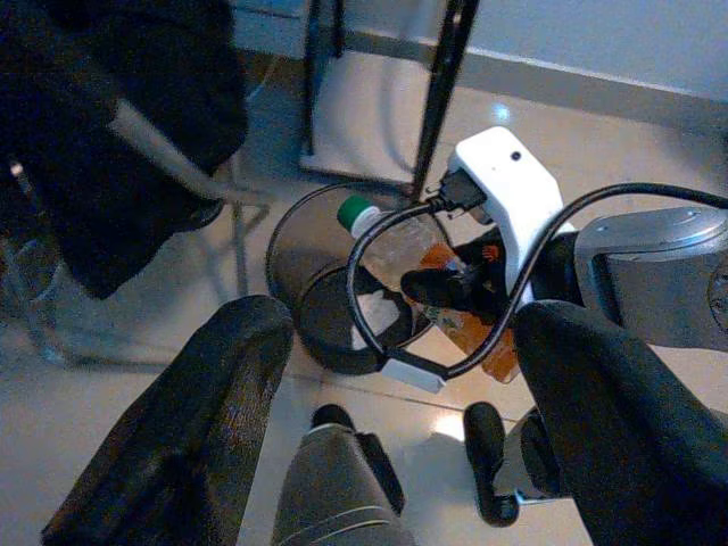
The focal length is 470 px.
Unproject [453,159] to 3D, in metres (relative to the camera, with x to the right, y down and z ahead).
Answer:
(0.041, -0.056, 0.229)

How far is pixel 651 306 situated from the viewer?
0.641 ft

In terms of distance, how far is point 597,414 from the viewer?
7.1cm

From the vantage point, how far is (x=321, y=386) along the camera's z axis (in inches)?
29.75

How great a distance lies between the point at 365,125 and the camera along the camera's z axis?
0.89 m

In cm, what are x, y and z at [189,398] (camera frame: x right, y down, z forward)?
(-2.5, 1.7, 6.4)

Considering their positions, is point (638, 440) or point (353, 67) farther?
point (353, 67)

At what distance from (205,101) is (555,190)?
326mm

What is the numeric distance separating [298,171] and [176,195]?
1.603 feet

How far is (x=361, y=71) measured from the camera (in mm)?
934

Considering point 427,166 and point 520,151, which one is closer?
point 520,151

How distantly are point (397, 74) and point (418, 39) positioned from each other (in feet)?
0.28

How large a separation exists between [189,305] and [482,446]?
1.681 ft

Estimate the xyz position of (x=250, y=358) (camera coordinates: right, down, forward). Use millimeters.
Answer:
(-19, 14, 76)

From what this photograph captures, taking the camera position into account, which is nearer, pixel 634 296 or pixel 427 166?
pixel 634 296

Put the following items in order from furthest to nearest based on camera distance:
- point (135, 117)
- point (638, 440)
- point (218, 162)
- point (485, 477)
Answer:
point (485, 477) → point (218, 162) → point (135, 117) → point (638, 440)

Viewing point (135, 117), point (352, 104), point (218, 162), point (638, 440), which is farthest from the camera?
point (352, 104)

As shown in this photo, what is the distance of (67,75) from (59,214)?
201 mm

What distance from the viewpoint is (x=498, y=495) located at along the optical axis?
26.05 inches

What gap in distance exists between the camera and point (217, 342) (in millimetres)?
75

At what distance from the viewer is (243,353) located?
0.07 meters

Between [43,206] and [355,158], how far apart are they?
1.801 feet

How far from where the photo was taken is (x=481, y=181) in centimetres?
22.2
